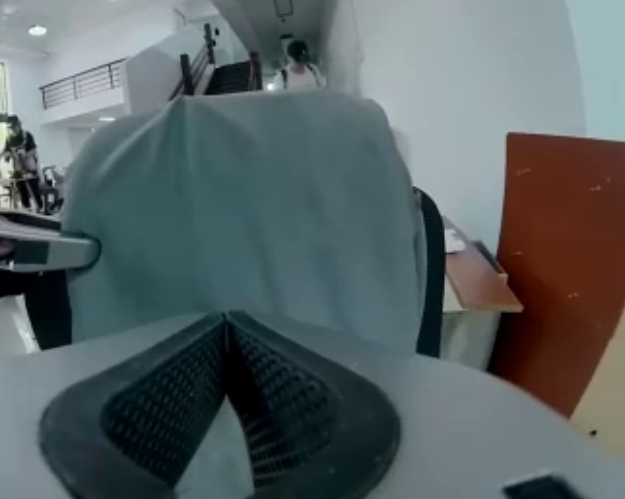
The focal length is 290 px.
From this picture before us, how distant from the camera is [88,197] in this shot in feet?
0.689

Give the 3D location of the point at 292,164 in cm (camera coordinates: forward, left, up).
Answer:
(26.8, 1.7, 7.9)

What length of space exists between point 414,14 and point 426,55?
0.660 ft

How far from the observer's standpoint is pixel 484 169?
92.2 cm

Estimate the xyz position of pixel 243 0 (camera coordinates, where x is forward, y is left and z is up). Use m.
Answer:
(2.780, 0.703, 3.117)

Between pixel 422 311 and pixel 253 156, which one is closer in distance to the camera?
pixel 253 156

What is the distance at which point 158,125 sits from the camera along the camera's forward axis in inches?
9.20

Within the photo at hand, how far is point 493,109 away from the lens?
784mm

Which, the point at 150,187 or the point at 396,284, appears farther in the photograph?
the point at 396,284

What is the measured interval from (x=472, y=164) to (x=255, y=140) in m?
0.968

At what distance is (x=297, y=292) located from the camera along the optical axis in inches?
11.23

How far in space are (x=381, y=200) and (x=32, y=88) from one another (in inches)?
361.72

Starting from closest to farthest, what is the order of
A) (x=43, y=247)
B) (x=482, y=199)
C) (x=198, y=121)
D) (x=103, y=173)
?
(x=43, y=247) → (x=103, y=173) → (x=198, y=121) → (x=482, y=199)

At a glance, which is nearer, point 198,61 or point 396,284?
point 396,284

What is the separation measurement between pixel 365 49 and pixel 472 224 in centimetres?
165.7

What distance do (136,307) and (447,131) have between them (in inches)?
48.42

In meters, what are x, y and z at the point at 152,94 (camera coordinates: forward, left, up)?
(3.450, 2.315, 2.258)

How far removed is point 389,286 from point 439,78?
111.3 cm

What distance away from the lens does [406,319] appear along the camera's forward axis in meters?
0.303

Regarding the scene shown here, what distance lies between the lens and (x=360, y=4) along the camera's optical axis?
1741 millimetres

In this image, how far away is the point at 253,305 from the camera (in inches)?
11.00

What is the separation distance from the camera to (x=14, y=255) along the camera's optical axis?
0.521 feet

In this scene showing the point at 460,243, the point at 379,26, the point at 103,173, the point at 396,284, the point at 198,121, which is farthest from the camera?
the point at 379,26
